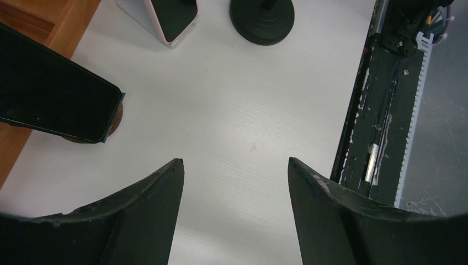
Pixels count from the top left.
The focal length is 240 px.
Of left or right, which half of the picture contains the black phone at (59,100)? left
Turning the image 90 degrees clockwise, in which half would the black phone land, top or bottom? top
